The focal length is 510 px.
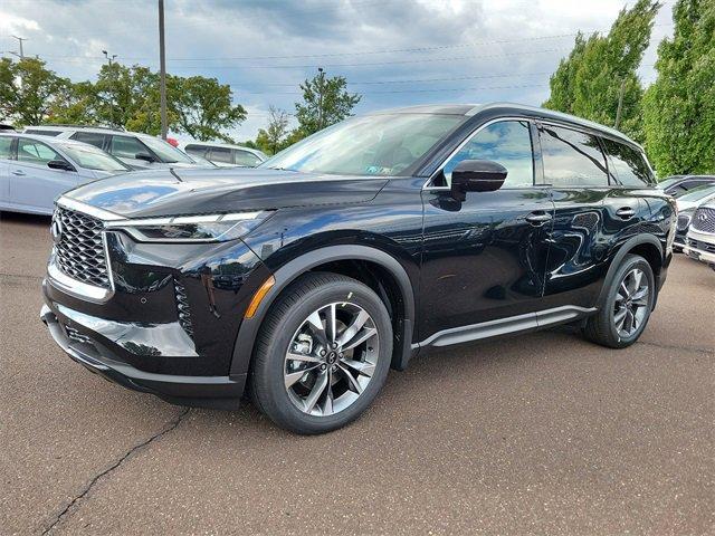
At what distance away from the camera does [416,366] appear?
3.59m

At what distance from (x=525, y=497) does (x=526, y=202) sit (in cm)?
177

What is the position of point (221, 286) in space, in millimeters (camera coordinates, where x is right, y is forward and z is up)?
(-579, 2182, -79)

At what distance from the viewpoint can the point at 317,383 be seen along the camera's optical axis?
8.49 feet

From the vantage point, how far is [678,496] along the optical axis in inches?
90.6

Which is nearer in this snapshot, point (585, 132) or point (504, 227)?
point (504, 227)

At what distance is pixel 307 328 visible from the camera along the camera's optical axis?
98.6 inches

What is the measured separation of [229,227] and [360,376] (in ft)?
3.51

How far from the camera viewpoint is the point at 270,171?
303 centimetres

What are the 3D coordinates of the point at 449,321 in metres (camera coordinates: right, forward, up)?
(0.54, 2.99, -0.31)

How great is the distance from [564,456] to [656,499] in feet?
1.39

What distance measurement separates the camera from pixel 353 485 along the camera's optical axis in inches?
88.6

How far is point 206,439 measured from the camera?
2523 mm

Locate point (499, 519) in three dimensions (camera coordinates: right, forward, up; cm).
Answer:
(58, 209, -103)

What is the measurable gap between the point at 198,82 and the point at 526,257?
2100 inches

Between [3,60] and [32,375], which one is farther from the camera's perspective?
[3,60]

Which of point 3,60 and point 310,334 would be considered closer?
point 310,334

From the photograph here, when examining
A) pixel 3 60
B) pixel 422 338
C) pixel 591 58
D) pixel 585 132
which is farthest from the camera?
pixel 3 60

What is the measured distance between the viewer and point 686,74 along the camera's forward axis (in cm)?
1909

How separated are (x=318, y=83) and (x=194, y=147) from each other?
39978mm

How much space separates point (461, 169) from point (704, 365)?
2.77 meters

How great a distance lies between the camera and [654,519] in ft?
7.00

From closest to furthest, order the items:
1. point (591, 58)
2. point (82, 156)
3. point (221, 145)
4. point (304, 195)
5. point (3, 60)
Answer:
point (304, 195), point (82, 156), point (221, 145), point (591, 58), point (3, 60)
